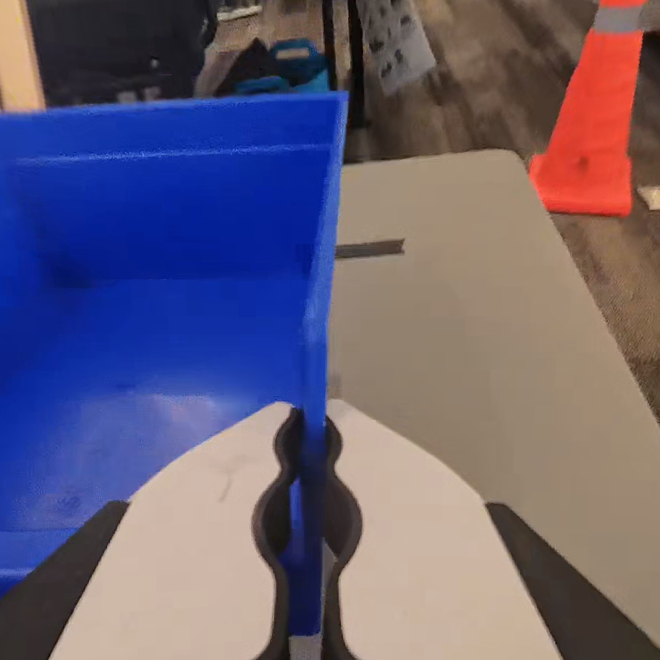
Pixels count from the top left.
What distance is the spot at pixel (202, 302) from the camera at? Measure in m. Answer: Maybe 0.357 m.
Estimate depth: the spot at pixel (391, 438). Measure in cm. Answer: Somewhere near 10.9 cm.
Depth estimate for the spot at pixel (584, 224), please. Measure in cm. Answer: Somewhere near 179.4 cm.
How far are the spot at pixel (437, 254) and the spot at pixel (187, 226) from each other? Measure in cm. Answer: It's about 23.9 cm.
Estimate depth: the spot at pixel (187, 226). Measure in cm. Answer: Roughly 37.6 cm from the viewpoint.
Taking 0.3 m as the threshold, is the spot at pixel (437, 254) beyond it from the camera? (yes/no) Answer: yes
